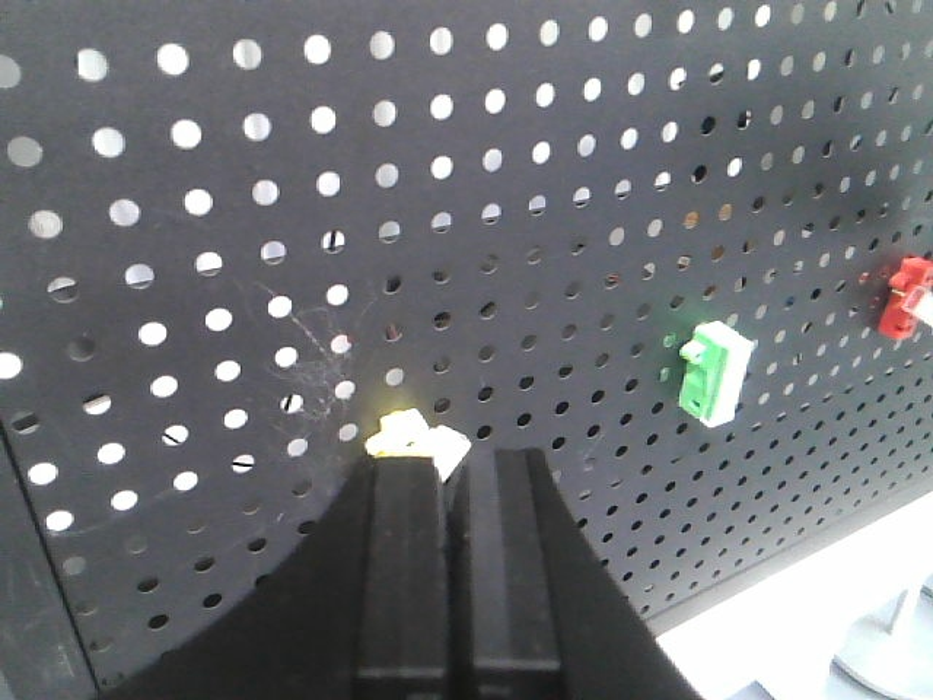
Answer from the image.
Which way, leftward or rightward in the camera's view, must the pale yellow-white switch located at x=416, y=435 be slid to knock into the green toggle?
rightward

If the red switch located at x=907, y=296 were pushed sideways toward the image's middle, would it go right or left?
left

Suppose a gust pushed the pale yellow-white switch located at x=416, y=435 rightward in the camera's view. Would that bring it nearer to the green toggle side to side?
yes

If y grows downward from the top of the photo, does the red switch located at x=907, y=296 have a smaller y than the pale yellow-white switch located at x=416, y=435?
yes

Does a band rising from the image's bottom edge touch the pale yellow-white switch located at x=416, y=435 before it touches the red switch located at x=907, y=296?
yes

